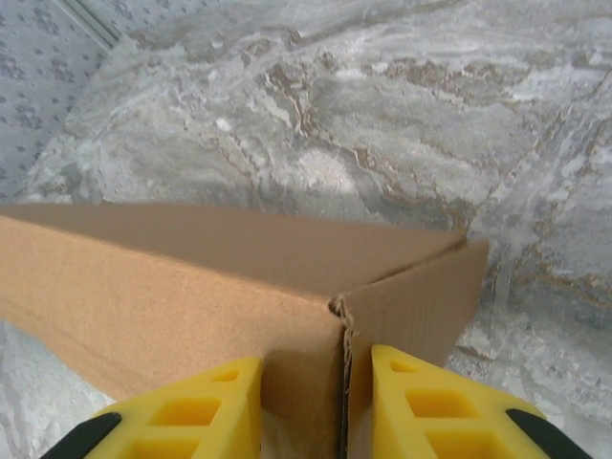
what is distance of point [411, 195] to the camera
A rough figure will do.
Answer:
276 millimeters from the camera.
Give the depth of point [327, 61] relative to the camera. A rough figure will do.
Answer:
Somewhere near 397 millimeters.
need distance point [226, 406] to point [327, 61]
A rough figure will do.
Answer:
About 394 millimeters.
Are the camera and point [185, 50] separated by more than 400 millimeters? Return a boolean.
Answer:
True
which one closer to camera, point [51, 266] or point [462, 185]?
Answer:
Point [51, 266], it seems.
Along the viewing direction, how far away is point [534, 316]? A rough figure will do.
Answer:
Close to 205 millimeters.
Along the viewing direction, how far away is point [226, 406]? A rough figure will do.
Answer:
It's roughly 66 millimeters from the lens.
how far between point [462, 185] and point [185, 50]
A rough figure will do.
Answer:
I get 500 millimeters.
